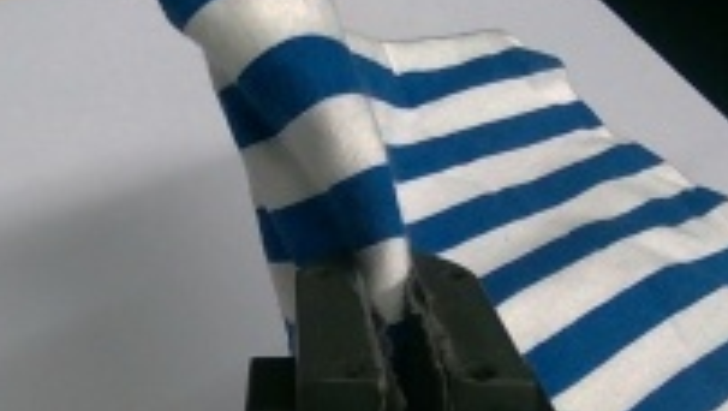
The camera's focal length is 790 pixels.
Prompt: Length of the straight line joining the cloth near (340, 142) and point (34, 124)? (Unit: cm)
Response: The segment joining the cloth near (340, 142) and point (34, 124) has a length of 21.5 cm.

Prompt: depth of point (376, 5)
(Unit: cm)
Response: From where the picture was taken, point (376, 5) is about 44.2 cm away.

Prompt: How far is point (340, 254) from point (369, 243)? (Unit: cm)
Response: distance from point (340, 254) to point (369, 243) is roughly 0.7 cm

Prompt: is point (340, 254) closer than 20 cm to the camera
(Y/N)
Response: Y

